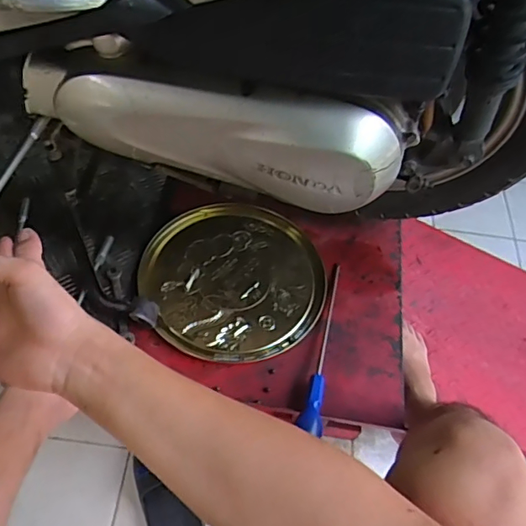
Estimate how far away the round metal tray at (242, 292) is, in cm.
72.4
